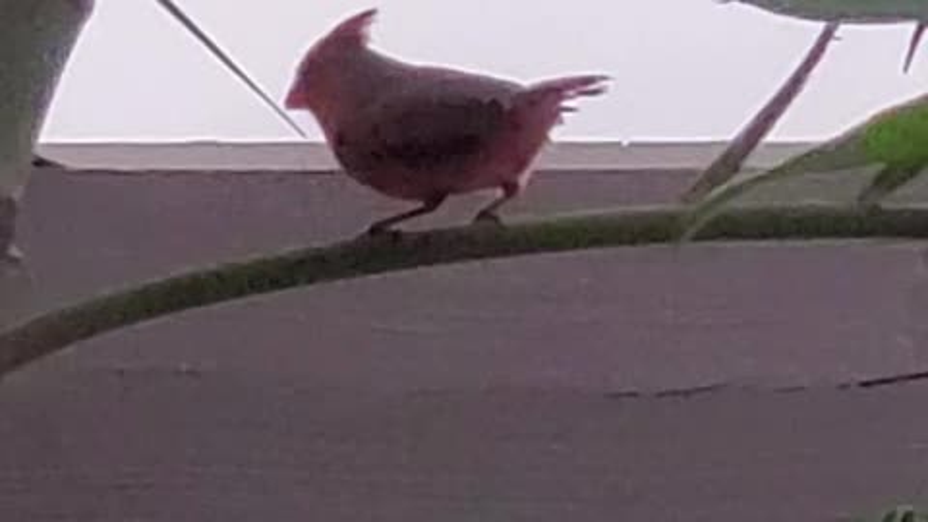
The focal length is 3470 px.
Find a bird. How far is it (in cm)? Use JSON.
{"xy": [428, 120], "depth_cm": 166.7}
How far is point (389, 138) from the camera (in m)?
1.67
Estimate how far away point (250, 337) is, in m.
1.88
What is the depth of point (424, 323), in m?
1.88
